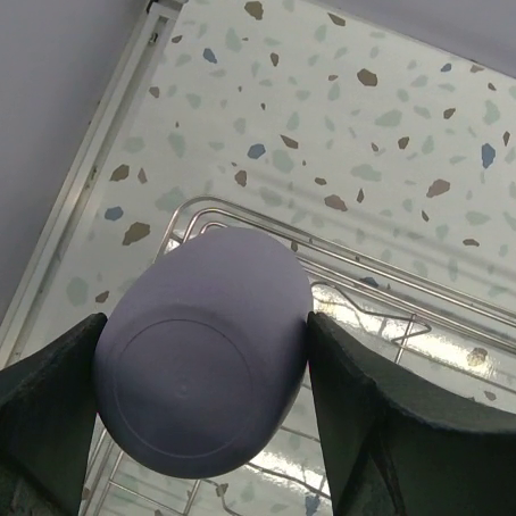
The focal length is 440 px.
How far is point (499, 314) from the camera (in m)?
0.369
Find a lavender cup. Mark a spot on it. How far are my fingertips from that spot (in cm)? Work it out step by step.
Where the fingertips would meet: pixel (210, 320), depth ≈ 14.8 cm
Lavender cup: pixel (202, 363), depth ≈ 11.2 cm
Ahead = object depth − fingertip depth = 11.2 − 14.8 = -3.6 cm
Right of the fingertips ≈ 0.0 cm
Down from the fingertips ≈ 0.5 cm
Distance = √(ahead² + right² + down²) = √((-3.6)² + 0.0² + 0.5²) = 3.6 cm
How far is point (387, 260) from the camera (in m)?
0.372
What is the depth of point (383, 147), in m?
0.379
